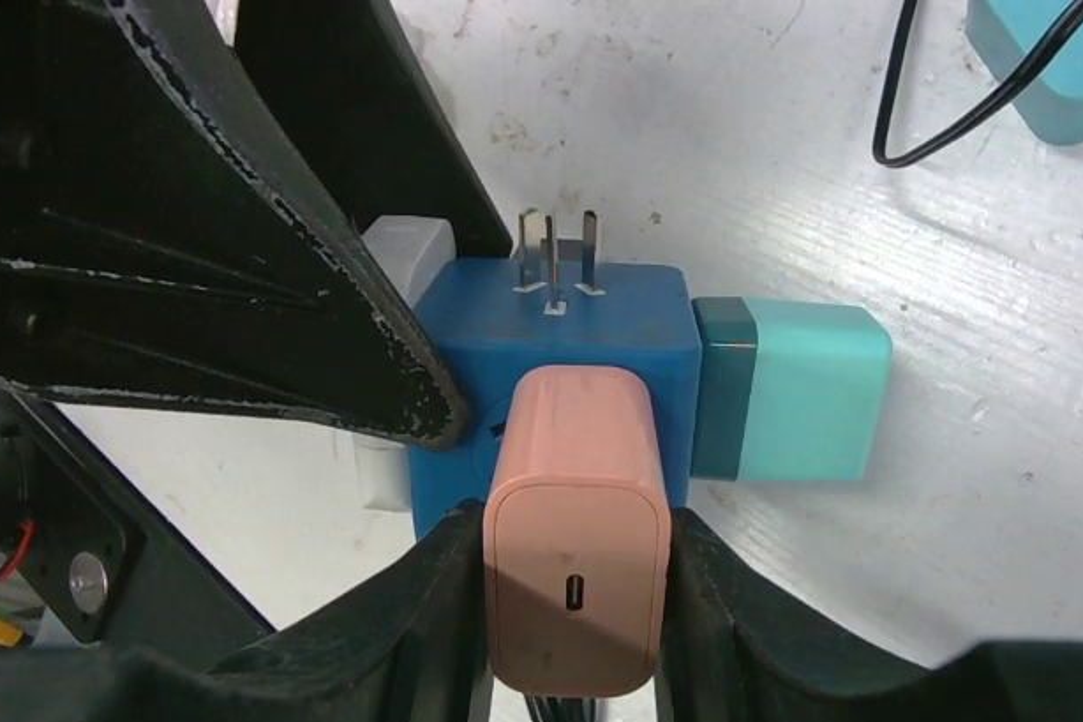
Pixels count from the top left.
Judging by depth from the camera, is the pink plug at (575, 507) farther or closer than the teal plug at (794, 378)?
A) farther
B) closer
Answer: B
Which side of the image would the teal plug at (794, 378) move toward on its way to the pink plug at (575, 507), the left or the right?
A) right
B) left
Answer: B
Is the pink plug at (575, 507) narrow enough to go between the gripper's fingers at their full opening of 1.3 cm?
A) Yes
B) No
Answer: B
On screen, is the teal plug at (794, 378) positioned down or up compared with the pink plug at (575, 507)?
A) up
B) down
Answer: A
